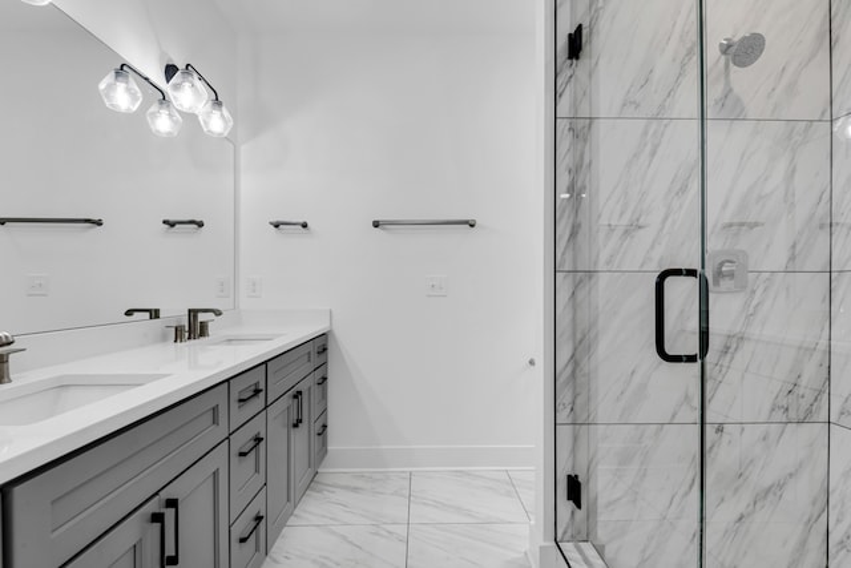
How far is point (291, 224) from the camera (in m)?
2.66
